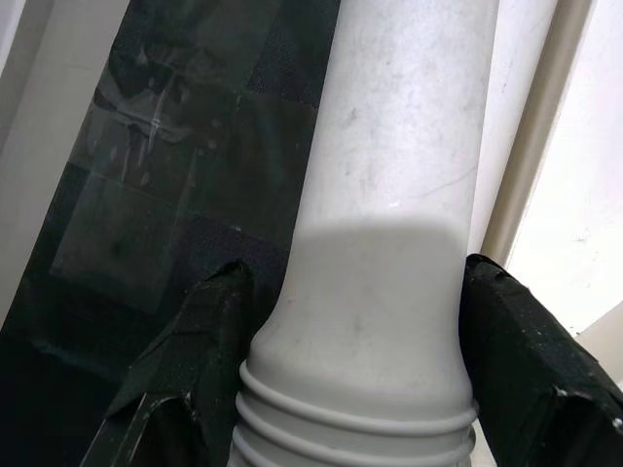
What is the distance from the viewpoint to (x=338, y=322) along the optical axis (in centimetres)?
7.2

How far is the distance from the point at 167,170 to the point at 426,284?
4.08 inches

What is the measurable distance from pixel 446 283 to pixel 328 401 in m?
0.032

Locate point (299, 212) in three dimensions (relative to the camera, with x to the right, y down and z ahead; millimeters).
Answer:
(-3, -4, 85)

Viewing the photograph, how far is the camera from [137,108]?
0.486 ft

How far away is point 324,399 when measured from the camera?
0.067 metres

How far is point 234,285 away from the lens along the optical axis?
85mm

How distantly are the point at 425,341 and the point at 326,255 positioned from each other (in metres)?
0.025

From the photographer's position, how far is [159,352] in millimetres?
65

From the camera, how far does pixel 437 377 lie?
0.073m

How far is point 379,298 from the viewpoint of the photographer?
0.073 m

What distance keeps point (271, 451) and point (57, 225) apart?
12.6 centimetres

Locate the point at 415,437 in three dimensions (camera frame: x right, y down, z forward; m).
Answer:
(0.018, 0.035, 0.067)

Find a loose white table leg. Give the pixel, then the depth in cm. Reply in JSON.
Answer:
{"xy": [389, 195], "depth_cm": 7.6}

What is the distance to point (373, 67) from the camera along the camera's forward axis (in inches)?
3.14
